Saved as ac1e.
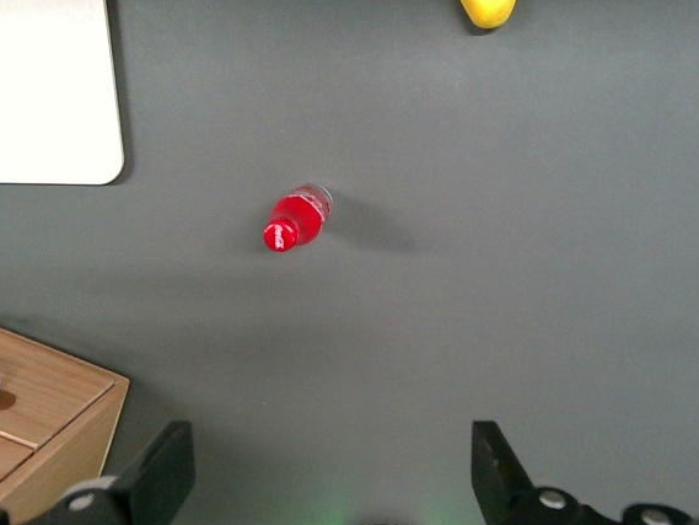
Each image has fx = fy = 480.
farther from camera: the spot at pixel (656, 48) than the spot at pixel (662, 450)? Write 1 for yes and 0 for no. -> 0
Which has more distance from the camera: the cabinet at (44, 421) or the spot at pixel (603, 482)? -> The spot at pixel (603, 482) is deeper.
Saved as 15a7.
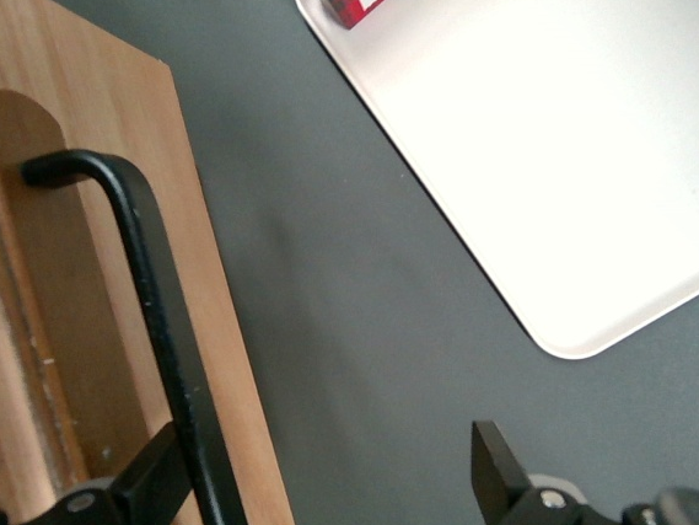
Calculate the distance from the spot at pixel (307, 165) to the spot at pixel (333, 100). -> About 56 mm, straight-line.
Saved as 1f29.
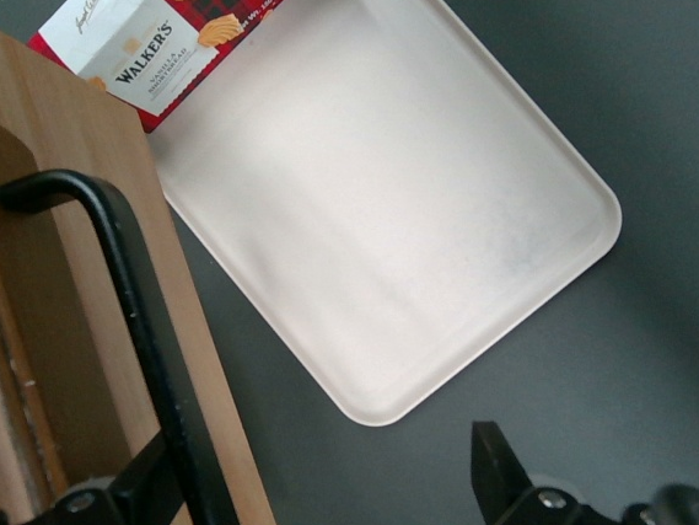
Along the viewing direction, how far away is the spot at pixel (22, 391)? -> About 128 mm.
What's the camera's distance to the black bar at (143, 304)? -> Its depth is about 127 mm.
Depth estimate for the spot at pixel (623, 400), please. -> 360 mm.
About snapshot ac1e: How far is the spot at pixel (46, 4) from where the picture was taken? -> I'd say 543 mm.
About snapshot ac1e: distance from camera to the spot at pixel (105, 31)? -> It's about 546 mm away.
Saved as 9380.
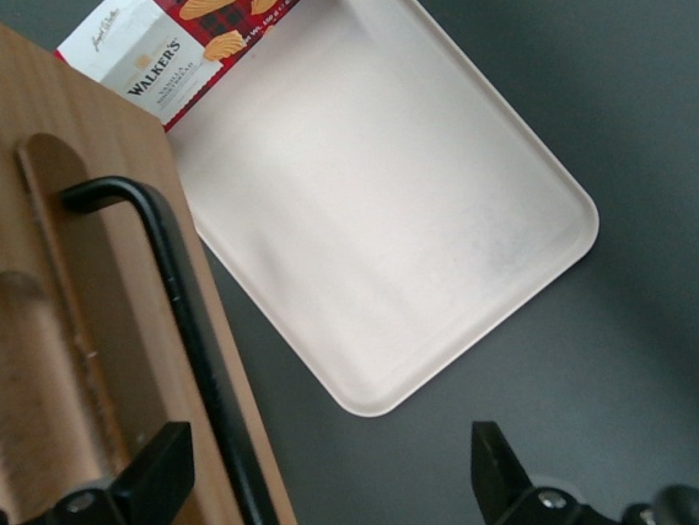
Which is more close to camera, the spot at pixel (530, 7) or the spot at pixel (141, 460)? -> That's the spot at pixel (141, 460).
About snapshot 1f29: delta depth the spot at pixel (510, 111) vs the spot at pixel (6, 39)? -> Roughly 190 mm farther from the camera.
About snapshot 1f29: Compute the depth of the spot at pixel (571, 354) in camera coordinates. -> Looks like 364 mm.
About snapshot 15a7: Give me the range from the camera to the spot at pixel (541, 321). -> Depth: 371 mm.
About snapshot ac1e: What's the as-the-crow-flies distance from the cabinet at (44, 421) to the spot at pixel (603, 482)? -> Straight line: 737 mm.
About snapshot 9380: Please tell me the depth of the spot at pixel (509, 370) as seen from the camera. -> Its depth is about 396 mm.
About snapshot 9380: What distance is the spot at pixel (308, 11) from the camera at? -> The camera is 406 mm from the spot at pixel (308, 11).
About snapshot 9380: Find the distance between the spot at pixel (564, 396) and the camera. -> Looks like 390 mm.
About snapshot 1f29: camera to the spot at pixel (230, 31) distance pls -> It's roughly 372 mm from the lens.
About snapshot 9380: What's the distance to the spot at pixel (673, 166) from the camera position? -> Maybe 370 mm.
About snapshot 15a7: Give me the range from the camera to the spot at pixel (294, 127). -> The camera is 395 mm from the spot at pixel (294, 127).
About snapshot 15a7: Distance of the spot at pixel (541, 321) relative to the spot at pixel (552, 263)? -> About 47 mm, straight-line.
